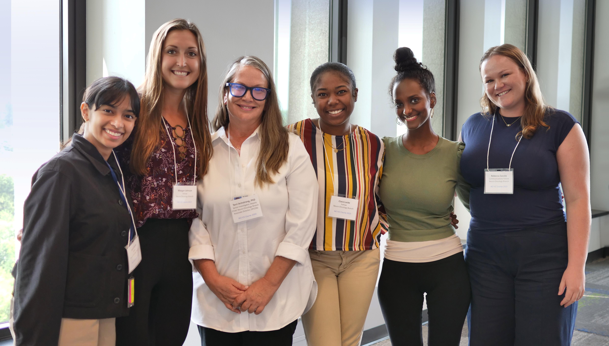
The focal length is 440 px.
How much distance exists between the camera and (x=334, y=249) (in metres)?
1.91

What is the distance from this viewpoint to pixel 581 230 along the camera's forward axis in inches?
72.7

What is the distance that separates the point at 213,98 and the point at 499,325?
1.84 m

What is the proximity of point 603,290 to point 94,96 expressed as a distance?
5.24 metres

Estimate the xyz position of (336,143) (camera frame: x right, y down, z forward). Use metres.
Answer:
(0.15, -0.14, 2.05)

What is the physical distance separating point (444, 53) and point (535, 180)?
11.0ft

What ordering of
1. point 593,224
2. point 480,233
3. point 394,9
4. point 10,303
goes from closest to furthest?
point 10,303 < point 480,233 < point 394,9 < point 593,224

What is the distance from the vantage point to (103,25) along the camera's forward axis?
2.47 m

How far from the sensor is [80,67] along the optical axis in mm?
2480

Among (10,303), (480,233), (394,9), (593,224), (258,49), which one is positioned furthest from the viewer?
(593,224)

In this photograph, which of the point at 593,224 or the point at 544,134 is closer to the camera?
the point at 544,134

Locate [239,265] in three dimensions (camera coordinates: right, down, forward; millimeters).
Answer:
(-255, 361, 1725)

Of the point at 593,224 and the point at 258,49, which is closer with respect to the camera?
the point at 258,49

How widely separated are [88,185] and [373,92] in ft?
9.08

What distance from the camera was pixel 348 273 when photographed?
193 cm

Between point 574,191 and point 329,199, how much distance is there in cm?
104

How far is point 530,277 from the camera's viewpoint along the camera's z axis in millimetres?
1889

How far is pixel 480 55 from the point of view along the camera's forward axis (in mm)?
4762

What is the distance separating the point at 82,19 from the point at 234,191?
5.15ft

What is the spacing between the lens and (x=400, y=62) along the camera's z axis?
7.16ft

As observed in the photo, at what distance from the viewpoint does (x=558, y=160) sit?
6.20ft

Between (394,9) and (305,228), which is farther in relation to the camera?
(394,9)

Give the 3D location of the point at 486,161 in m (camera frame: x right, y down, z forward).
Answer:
(0.82, -0.05, 1.98)
